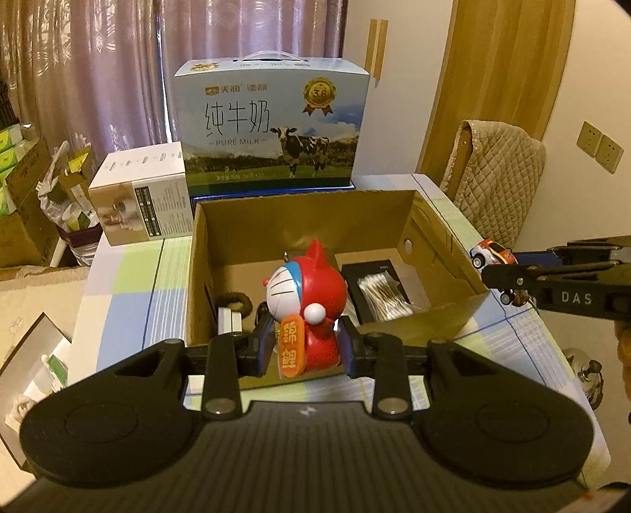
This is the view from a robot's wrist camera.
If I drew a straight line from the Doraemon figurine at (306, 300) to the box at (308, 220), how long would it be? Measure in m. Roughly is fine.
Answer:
0.31 metres
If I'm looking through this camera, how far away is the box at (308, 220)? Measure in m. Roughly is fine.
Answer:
0.44 metres
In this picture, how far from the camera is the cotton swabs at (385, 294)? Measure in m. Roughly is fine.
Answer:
0.37 metres
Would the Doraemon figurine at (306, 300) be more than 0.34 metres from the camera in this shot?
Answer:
no
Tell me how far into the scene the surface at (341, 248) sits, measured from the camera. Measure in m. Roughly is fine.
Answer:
0.50 metres
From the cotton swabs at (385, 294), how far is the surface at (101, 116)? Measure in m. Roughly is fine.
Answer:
1.56 metres
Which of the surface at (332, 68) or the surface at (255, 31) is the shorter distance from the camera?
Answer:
the surface at (332, 68)
